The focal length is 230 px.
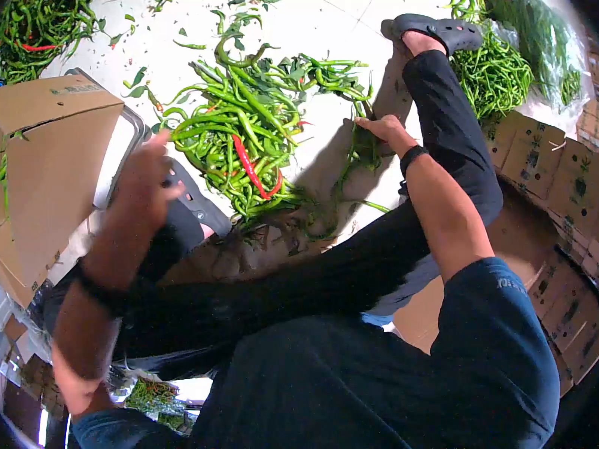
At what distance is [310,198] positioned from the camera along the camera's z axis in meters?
0.655

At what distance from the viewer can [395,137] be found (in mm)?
396

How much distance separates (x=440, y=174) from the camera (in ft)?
0.969

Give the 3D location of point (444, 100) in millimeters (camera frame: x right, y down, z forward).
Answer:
(300, -245, 350)

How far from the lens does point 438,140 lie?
1.228 ft

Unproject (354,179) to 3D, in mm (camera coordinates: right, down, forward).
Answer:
(155, -125, 628)

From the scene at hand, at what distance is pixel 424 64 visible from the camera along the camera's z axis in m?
0.381

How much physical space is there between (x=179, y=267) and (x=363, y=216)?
53.6 cm

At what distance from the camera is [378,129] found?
17.81 inches

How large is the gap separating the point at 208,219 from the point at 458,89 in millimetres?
658

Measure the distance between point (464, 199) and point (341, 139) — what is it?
37.3 cm

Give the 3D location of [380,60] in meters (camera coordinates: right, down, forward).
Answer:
(0.214, -0.415, 0.452)

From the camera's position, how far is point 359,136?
556 millimetres

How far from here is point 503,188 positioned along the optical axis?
53.6 centimetres

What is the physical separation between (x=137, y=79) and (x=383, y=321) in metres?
0.812

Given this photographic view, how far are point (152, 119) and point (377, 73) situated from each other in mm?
593

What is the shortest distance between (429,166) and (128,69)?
0.717 metres

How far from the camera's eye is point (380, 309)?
0.387 m
